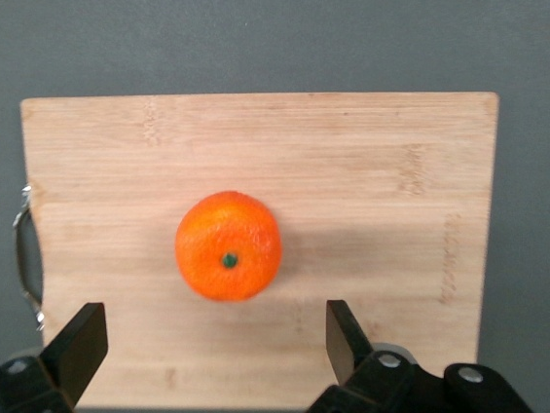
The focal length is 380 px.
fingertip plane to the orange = 5.7 centimetres
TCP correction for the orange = right 0.4 centimetres and up 2.2 centimetres
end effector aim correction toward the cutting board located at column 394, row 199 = right 11.8 centimetres and up 4.2 centimetres
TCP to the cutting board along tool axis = 10.6 centimetres
